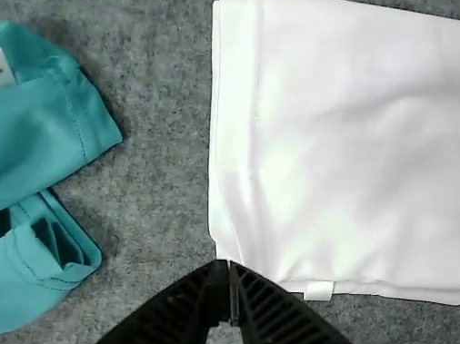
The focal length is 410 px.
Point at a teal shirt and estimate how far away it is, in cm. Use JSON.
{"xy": [18, 172], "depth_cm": 19.2}
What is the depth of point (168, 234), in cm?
21.9
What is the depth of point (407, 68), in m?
0.198
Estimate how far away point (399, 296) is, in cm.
21.8
